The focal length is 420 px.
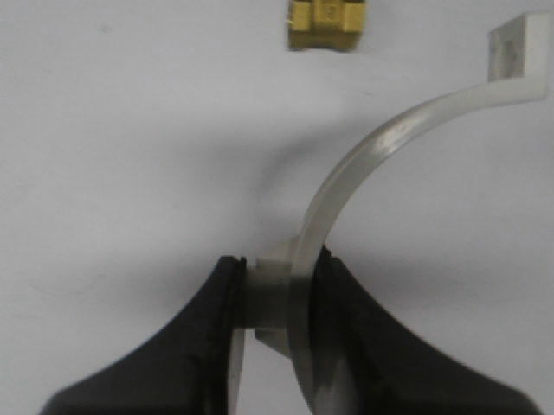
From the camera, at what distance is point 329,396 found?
3.74 inches

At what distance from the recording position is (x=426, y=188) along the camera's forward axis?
0.226 metres

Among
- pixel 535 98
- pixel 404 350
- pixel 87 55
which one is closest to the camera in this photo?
pixel 404 350

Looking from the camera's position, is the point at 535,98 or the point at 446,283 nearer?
the point at 535,98

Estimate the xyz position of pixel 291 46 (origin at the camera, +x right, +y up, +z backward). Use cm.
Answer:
(0.7, 7.2, -21.7)

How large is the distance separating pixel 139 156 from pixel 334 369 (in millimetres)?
157

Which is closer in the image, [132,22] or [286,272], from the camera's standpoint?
[286,272]

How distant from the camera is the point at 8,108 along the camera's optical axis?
20.8cm

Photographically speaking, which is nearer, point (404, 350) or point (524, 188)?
point (404, 350)

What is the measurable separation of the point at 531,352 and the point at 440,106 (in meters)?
0.190

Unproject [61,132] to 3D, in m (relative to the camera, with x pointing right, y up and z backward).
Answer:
(-0.106, 0.027, -0.210)

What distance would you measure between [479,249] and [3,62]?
0.260 metres

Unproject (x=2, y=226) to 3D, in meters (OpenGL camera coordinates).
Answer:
(-0.134, -0.019, -0.209)

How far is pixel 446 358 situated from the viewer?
2.85 inches

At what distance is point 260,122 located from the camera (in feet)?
0.714

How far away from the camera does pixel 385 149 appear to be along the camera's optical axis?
0.113m

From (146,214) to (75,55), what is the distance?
0.085 m

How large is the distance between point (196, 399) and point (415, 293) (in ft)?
0.629

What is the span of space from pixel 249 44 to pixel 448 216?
13.8 cm

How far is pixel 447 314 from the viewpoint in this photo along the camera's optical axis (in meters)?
0.228

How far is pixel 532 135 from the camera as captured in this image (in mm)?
230

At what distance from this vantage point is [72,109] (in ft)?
0.690

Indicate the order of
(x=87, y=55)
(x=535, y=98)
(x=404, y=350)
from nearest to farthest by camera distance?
1. (x=404, y=350)
2. (x=535, y=98)
3. (x=87, y=55)
